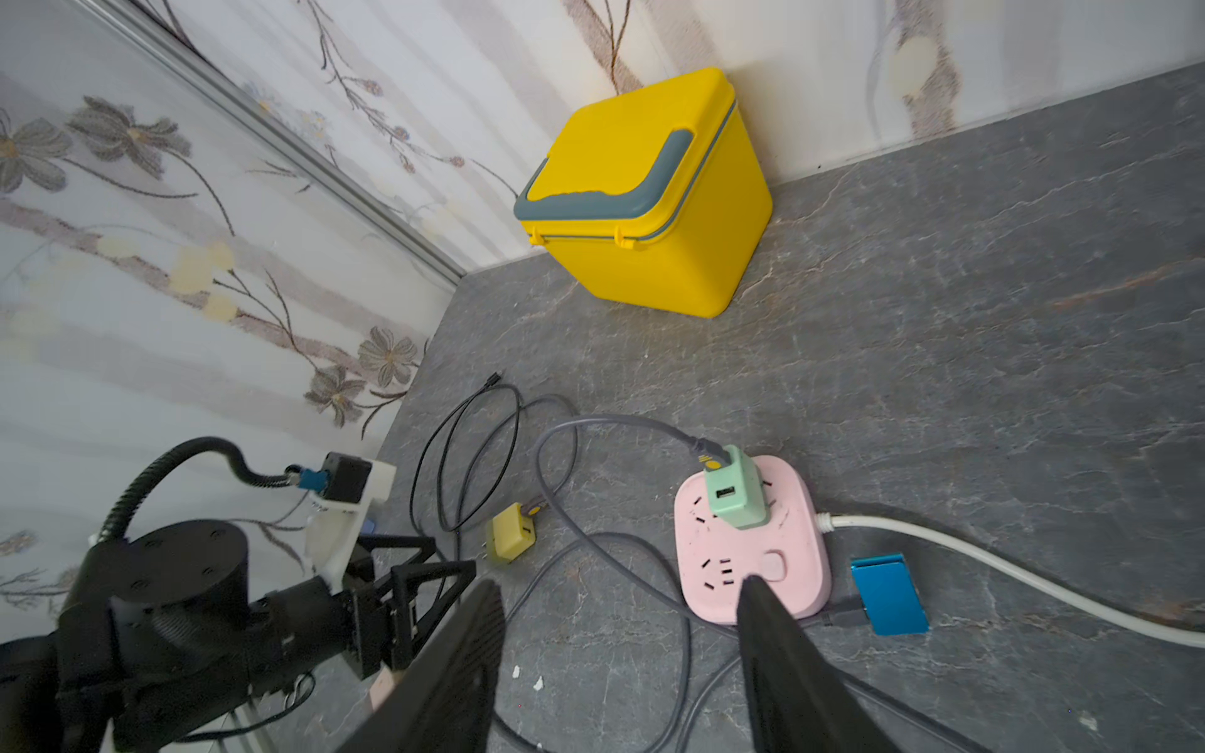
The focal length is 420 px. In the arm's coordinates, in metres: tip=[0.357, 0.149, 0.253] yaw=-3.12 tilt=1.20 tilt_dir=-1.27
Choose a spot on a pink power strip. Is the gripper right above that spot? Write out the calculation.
Pink power strip: at (750, 555)
Where the gripper would land: (847, 674)
Gap right in the image ≈ -0.035 m
Gap up in the image ≈ 0.061 m
Image right, in the arm's axes = (cos(yaw), sin(yaw)) = (cos(-3.12), sin(-3.12)) = (-1.000, -0.022)
Image up, in the arm's axes = (-sin(yaw), cos(yaw)) = (0.022, -1.000)
Move = gap right × image right + gap up × image up = -0.035 × (-1.000, -0.022) + 0.061 × (0.022, -1.000) = (0.036, -0.060) m
Goal = tip + move = (0.357, 0.149) + (0.036, -0.060) = (0.393, 0.089) m
Distance to move = √(0.036² + (-0.060)²) = 0.070 m
Lined up (within 0.02 m)? 0.070 ≥ 0.02, so no
